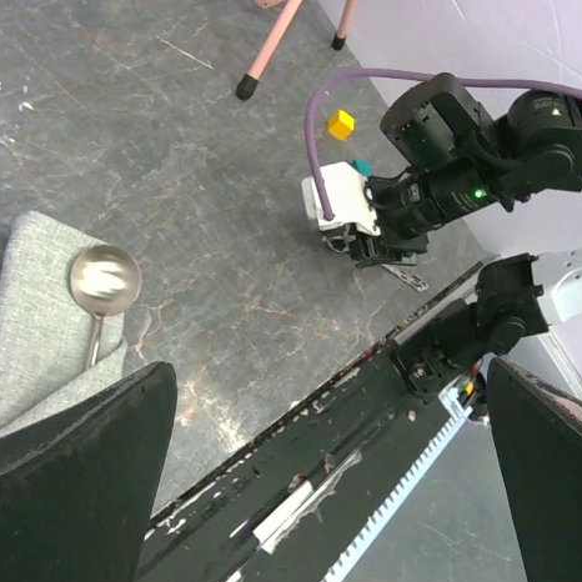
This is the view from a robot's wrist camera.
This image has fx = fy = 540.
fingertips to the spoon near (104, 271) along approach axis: 18.3 cm
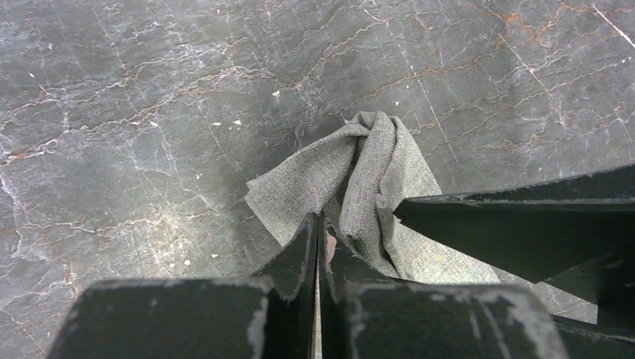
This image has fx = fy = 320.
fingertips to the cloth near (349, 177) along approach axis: 2.2 cm
